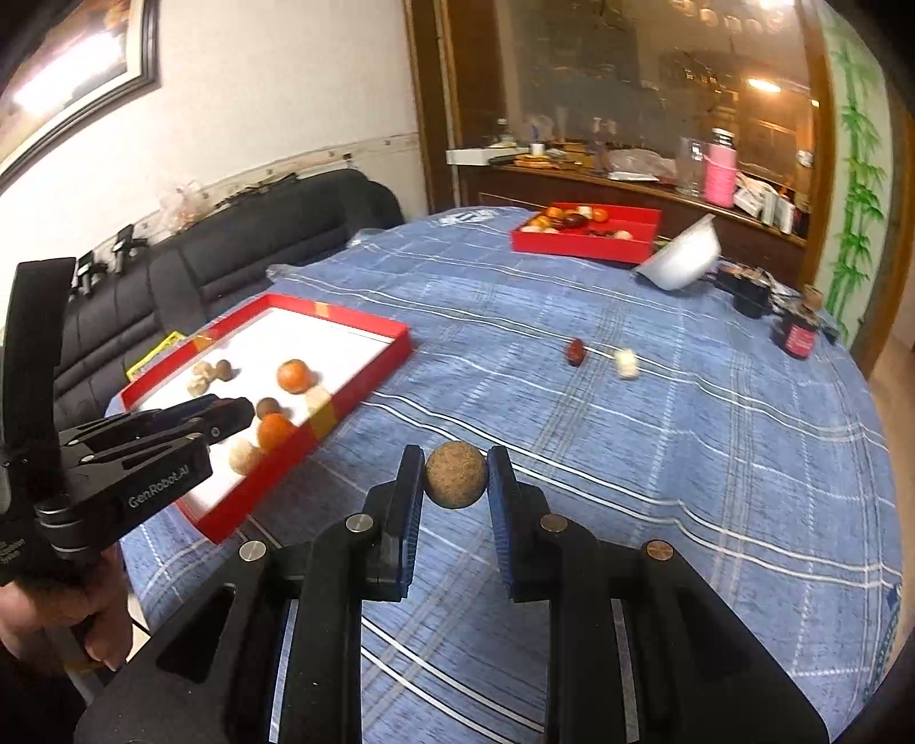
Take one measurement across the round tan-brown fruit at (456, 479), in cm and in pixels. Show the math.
Actual span ≈ 2.3 cm
Endpoints: (456, 440), (456, 509)
Apparent span = 509 − 440 = 69 px
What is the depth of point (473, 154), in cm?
103.5
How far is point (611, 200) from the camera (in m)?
0.759
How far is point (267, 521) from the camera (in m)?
0.206
